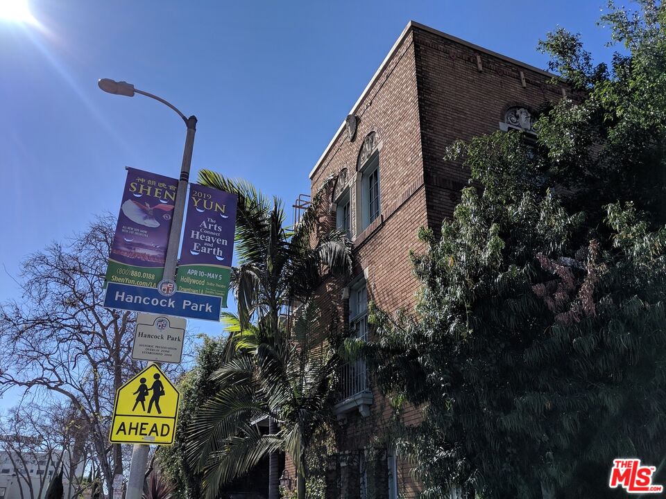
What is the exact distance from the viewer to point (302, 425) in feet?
36.8

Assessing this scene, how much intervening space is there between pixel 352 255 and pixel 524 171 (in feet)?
17.6

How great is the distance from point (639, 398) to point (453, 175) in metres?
6.68

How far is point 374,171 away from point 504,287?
8549 mm

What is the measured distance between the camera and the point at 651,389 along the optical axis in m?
6.03

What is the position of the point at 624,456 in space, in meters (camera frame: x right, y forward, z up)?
(3.17, 6.09, -2.25)

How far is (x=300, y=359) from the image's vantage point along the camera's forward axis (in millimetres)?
11969

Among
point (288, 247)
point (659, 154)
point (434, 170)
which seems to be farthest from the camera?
point (288, 247)

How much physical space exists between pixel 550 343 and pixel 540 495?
198cm

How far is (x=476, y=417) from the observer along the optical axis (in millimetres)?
6844

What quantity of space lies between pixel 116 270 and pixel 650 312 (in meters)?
6.64

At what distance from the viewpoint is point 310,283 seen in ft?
48.2

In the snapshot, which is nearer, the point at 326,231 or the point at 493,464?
the point at 493,464

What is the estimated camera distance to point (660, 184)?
903cm

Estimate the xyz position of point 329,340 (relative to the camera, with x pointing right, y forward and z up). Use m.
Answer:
(-0.07, 12.94, -2.11)

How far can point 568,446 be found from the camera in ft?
21.0

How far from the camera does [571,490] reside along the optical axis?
270 inches

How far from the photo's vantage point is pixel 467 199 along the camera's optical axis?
8328 mm

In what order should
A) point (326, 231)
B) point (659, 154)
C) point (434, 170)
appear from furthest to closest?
point (326, 231), point (434, 170), point (659, 154)

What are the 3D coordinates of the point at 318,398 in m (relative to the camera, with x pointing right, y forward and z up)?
(-0.33, 12.40, -3.30)

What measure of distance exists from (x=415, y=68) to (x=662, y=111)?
18.9 feet

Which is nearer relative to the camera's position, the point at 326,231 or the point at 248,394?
the point at 248,394

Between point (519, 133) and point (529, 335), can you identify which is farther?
point (519, 133)
